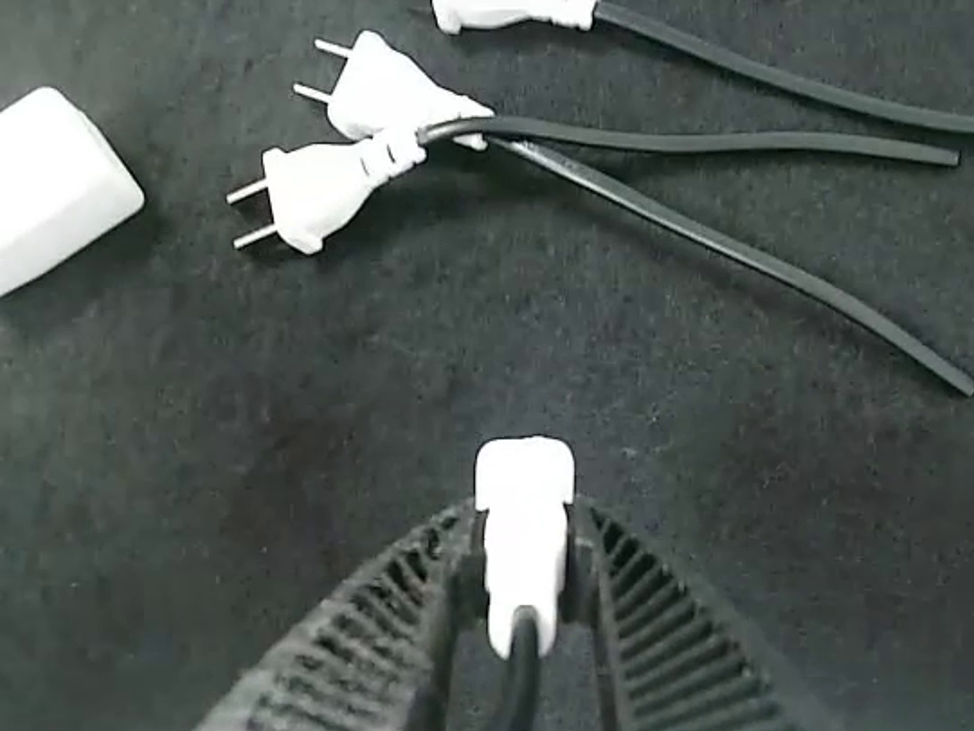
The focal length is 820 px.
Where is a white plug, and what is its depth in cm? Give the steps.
Location: (524, 542)
Edge pixels: (483, 549), (568, 545)
Apparent size = √((568 - 483)² + (549 - 545)²) = 85 px
Real size ≈ 1.3 cm
Depth = focal length × real size / apparent size = 820 × 1.3 / 85 = 12.5 cm
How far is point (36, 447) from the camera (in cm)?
20.4
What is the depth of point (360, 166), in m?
0.190
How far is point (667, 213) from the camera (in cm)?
19.6
